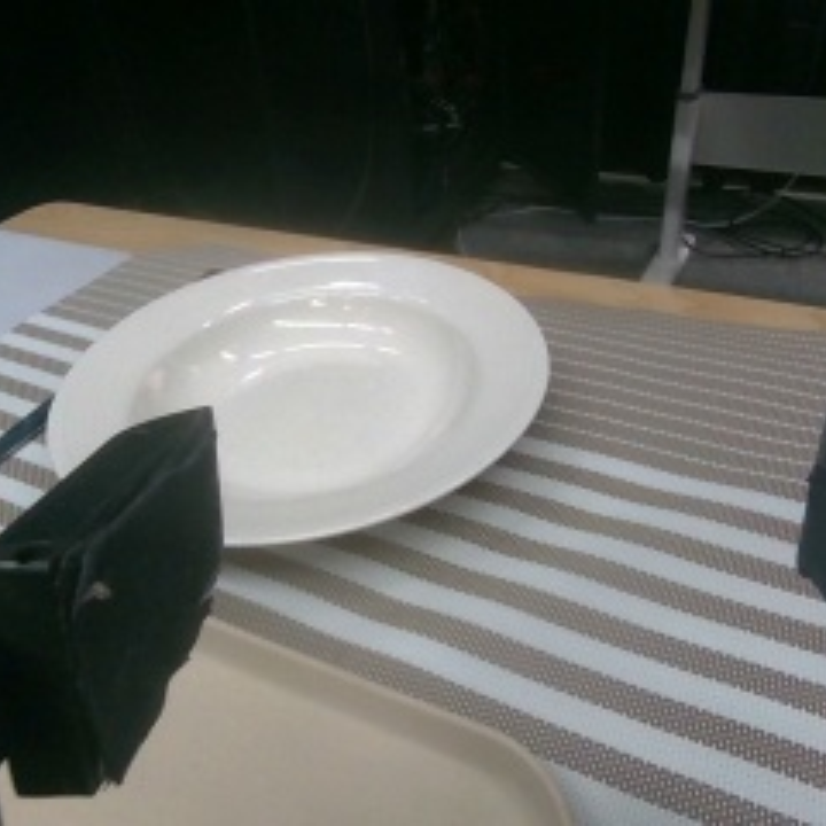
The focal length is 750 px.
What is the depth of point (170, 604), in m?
0.080
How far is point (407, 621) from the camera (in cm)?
25.8
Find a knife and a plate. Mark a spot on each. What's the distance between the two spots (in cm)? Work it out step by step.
Knife: at (29, 428), depth ≈ 35.8 cm
Plate: at (363, 359), depth ≈ 37.4 cm
Offset across the image ≈ 16.3 cm
Depth offset = 37.4 - 35.8 = 1.6 cm
Distance = √(offset across the image² + depth offset²) = √(16.3² + 1.6²) = 16.4 cm
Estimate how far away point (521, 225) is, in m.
1.997
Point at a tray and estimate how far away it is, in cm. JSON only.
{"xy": [287, 745], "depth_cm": 22.3}
